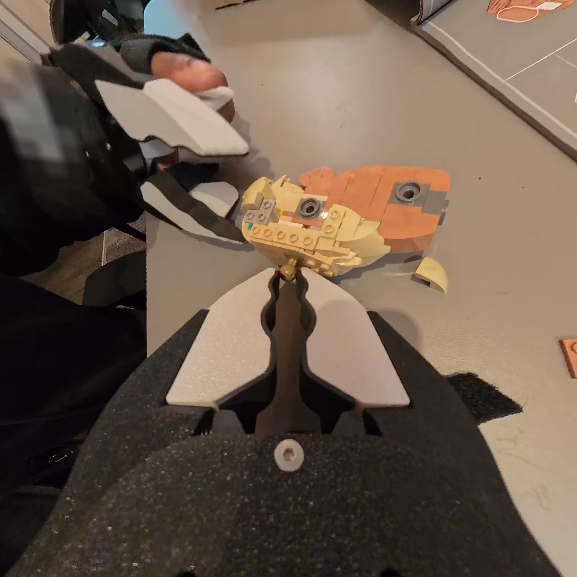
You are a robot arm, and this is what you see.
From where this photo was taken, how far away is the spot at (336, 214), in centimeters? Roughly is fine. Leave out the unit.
12
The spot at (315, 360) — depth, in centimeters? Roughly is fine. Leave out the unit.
8
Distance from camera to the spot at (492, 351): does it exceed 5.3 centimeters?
yep
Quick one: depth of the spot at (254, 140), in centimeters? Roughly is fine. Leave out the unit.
24
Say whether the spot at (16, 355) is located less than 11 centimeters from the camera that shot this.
nope
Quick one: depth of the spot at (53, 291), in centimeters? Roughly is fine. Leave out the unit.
198
